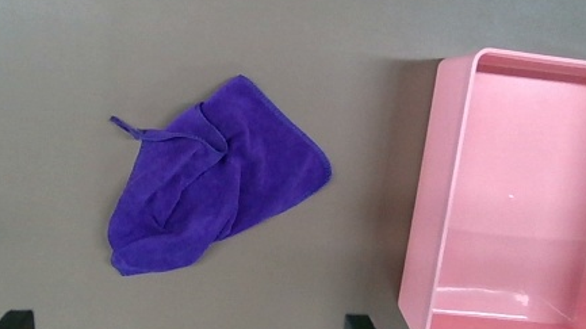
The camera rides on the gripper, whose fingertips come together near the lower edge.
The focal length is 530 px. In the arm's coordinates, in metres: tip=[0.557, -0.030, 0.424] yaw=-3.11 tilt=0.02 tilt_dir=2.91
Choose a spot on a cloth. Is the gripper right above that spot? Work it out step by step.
Cloth: at (230, 164)
Spot straight below the gripper: (209, 143)
Gap right in the image ≈ 0.023 m
Gap up in the image ≈ -0.025 m
Image right, in the arm's axes = (cos(yaw), sin(yaw)) = (cos(-3.11), sin(-3.11)) = (-1.000, -0.032)
Image up, in the arm's axes = (-sin(yaw), cos(yaw)) = (0.032, -1.000)
Move = gap right * image right + gap up * image up = 0.023 * (-1.000, -0.032) + (-0.025) * (0.032, -1.000) = (-0.024, 0.024) m
New position = tip + move = (0.557, -0.030) + (-0.024, 0.024) = (0.533, -0.006) m
Distance to move = sqrt((-0.024)^2 + 0.024^2) = 0.034 m
Lined up (within 0.02 m)? 0.034 >= 0.02, so no
